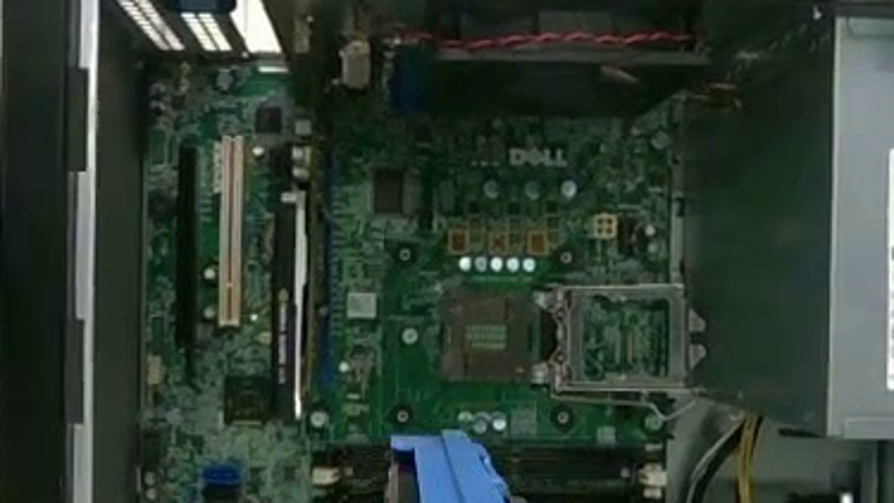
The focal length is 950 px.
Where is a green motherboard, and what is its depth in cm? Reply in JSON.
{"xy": [370, 268], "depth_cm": 43.9}
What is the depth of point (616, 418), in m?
0.44
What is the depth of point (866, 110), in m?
0.30
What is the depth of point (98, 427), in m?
0.36
